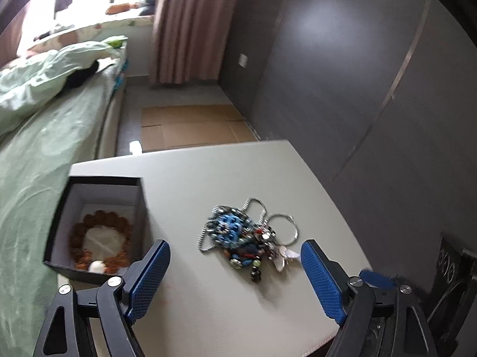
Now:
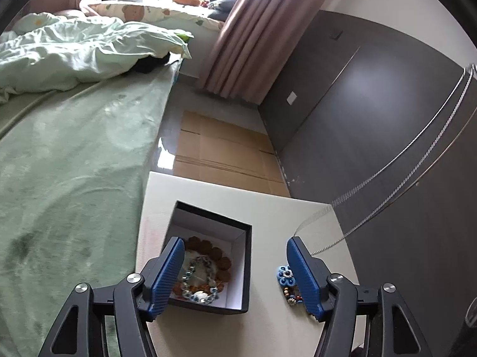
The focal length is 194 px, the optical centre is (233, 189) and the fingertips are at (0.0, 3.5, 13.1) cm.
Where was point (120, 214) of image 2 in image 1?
[49, 209]
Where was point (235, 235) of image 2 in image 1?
[134, 195]
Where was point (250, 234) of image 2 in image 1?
[142, 188]
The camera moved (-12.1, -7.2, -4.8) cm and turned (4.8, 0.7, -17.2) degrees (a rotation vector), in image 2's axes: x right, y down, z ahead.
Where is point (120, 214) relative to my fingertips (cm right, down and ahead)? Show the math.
In image 1: (49, 209)
Lens distortion: too large to triangulate
Depth ≈ 23.3 cm
Right of the camera ≈ -15.6 cm
Down from the camera ≈ 3.5 cm
From the fingertips = (right, down, depth) − fingertips = (-15.6, 3.5, 23.3) − (0.0, 3.5, 13.1) = (-15.6, 0.0, 10.2) cm
If I closed now, would that point be between the fingertips? no
